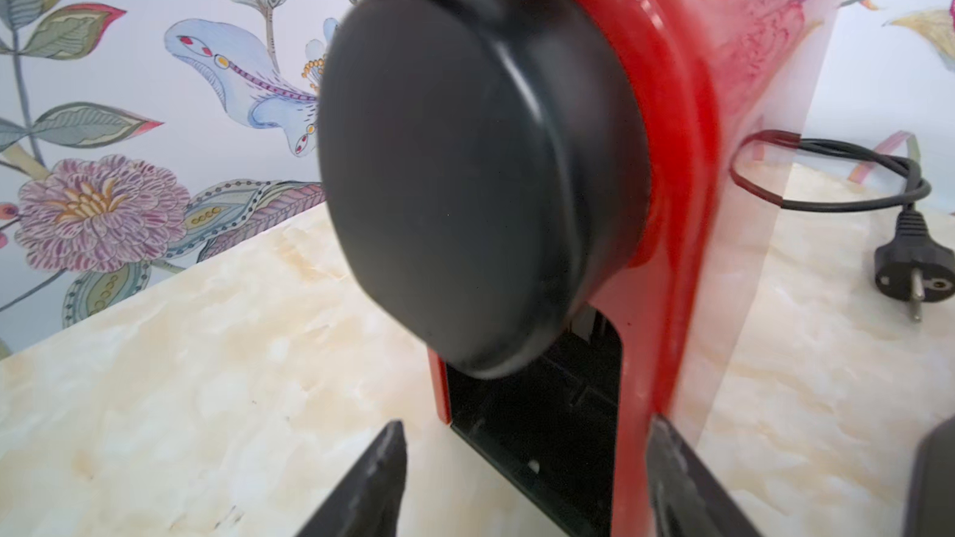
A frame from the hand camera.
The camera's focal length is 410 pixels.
<question>Is the red coffee machine near 651,69 inside 4 inches of the manipulator's finger tips? Return a boolean.</question>
<answer>true</answer>
<question>Still short of the plug near 915,264 after the jaws advance 3.8 inches straight ahead? Return a boolean.</question>
<answer>true</answer>
<question>Which way, and how far, should the hand shift sideways to be centered on the plug near 915,264 in inches?</question>
<answer>right: 9.0 inches</answer>
